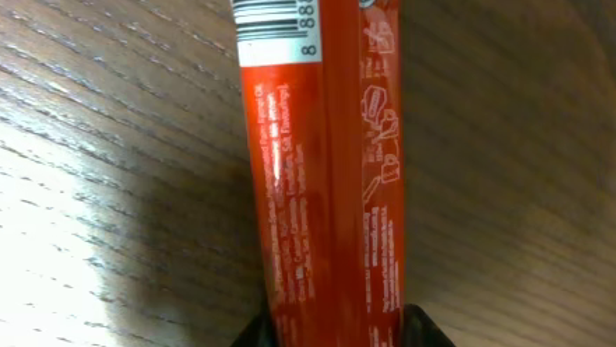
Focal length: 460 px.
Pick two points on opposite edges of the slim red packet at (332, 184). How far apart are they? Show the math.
Real size: about 2.6 cm
Edges: (254, 184), (401, 184)
Apparent size = 401 - 254 = 147 px
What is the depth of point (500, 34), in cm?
9.4
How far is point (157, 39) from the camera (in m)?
0.077
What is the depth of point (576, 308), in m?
0.120
